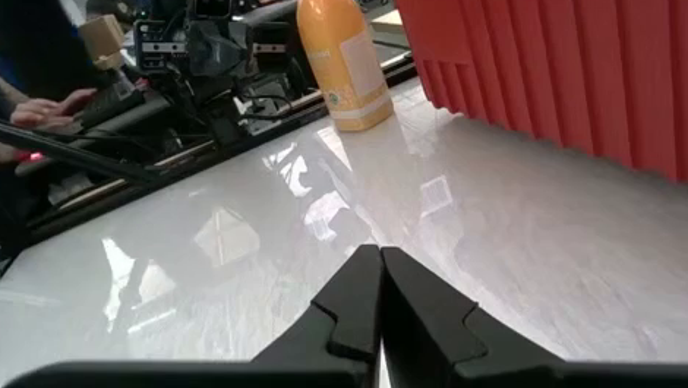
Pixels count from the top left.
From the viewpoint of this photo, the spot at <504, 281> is 31.5 cm away.
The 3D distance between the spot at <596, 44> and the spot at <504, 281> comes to 17.4 cm.
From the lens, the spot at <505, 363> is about 5.8 cm away.
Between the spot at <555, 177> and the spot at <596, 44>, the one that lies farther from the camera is the spot at <555, 177>.
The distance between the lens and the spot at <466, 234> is 37.0 cm.
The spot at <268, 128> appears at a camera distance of 75.8 cm.
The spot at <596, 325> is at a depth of 26.4 cm.
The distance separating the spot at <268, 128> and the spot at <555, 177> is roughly 47.6 cm.
